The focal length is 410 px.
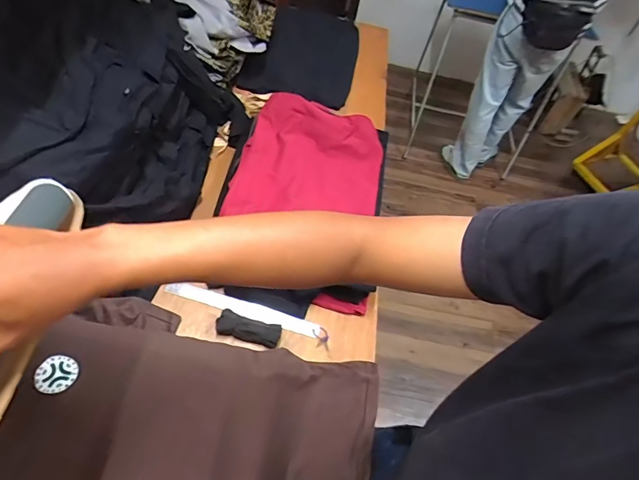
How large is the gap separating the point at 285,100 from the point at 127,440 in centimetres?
81.5

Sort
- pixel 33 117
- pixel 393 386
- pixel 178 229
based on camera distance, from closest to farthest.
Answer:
pixel 178 229 < pixel 33 117 < pixel 393 386

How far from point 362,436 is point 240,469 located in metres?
0.218

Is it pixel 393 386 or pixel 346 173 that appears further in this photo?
pixel 393 386

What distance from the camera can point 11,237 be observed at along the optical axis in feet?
0.986

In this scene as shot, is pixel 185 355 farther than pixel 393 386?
No

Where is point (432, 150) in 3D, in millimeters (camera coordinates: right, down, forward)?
(692, -549, 2481)

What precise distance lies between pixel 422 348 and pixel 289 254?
146.0 centimetres

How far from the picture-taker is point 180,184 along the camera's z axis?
880 mm

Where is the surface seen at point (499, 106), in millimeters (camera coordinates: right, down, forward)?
(952, -702, 2138)

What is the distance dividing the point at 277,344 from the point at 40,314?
54.4 cm

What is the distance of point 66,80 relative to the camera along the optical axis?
69.7 centimetres

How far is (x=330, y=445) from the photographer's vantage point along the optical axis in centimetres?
70.1

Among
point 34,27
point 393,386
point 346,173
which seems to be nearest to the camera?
point 34,27

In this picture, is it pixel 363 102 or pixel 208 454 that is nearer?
pixel 208 454

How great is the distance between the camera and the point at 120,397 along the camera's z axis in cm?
64.1

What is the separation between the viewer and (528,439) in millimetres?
298

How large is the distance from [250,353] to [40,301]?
0.454 meters

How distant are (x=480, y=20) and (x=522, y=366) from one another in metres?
2.224

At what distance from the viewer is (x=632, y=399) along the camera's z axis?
0.797 ft

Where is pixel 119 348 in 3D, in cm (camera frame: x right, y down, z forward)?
(-31.7, 17.2, 64.3)

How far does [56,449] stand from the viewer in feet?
1.933

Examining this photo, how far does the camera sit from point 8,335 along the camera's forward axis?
297mm
